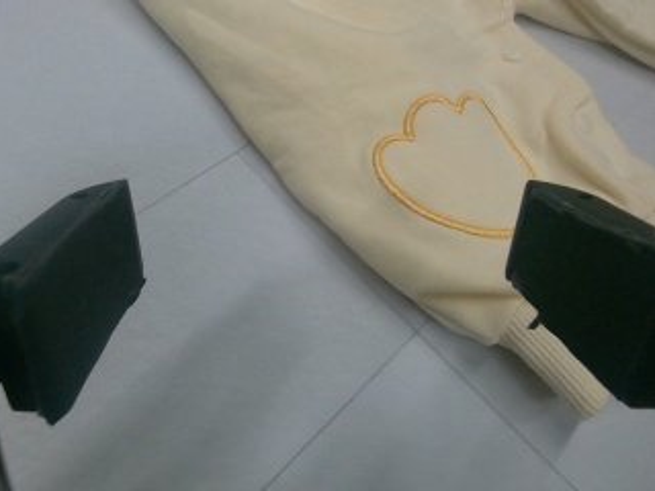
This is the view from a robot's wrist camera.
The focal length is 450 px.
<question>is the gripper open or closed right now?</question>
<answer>it's open</answer>
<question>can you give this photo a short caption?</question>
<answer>cream garment with yellow stitched outline, seen between gripper jaws</answer>
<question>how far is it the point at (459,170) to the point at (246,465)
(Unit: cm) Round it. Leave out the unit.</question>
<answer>11</answer>
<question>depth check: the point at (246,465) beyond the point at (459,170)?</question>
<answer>nope</answer>
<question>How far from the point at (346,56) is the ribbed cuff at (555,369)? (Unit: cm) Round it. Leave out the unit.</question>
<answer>12</answer>
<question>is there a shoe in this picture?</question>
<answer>no, there isn't</answer>
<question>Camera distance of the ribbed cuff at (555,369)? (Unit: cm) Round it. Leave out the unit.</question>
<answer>13</answer>
